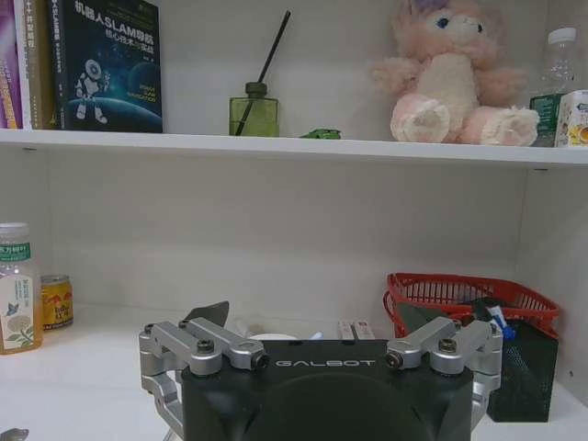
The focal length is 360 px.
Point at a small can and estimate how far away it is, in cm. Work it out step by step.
Location: (58, 301)
Edges: (56, 275), (58, 327)
Size in the image = √((58 - 56)² + (327 - 275)²) = 52 px
True size ≈ 9.5 cm
Depth = focal length · true size / size in the image = 360 · 9.5 / 52 = 65.8 cm
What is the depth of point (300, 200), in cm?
71.8
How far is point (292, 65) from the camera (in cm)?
68.8
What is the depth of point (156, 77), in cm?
69.1
